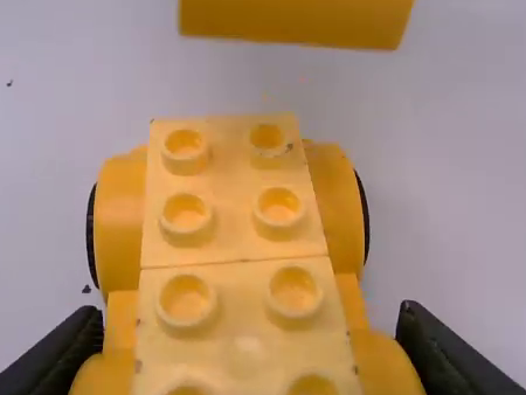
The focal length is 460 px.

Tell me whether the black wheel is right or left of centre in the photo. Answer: left
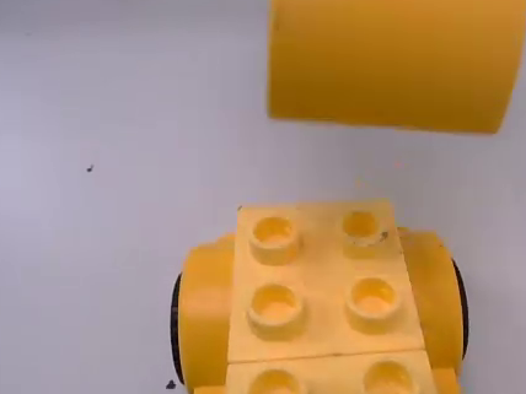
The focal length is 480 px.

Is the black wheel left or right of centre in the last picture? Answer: left
